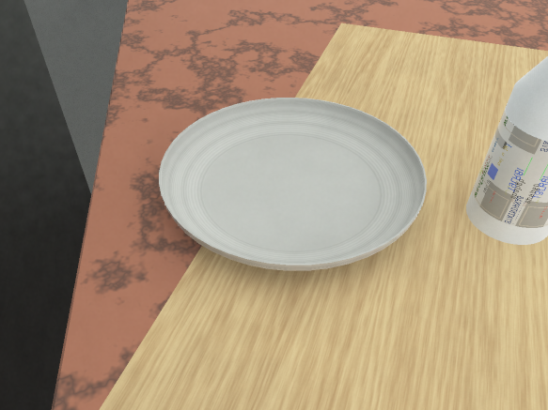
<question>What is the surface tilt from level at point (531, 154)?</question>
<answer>approximately 90°</answer>
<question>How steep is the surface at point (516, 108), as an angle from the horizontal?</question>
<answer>approximately 90°</answer>
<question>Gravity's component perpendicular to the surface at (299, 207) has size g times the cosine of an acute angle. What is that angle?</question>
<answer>approximately 0°</answer>
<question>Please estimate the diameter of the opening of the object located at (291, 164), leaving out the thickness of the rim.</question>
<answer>approximately 7 inches</answer>
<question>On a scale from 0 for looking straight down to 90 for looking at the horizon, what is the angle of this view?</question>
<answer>approximately 48°</answer>
